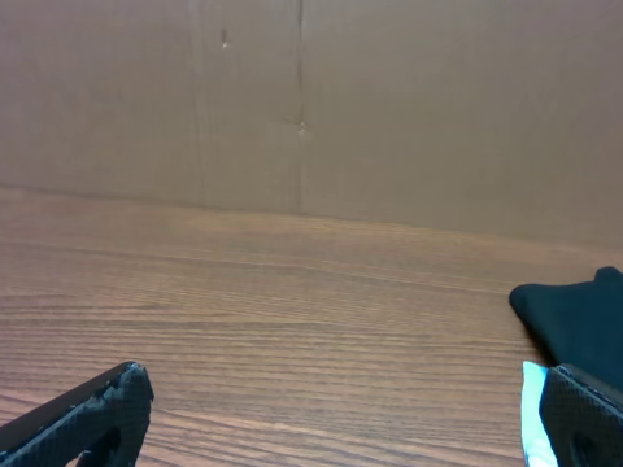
Is the cloth seen at (613,326) left or right of the robot hand?
Answer:
right
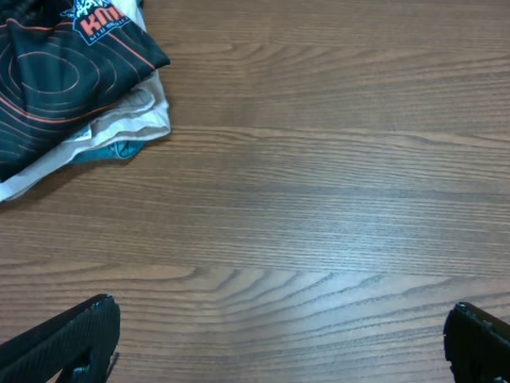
Is the cloth seen at (48,59) left or right of the robot hand?
Answer:
left
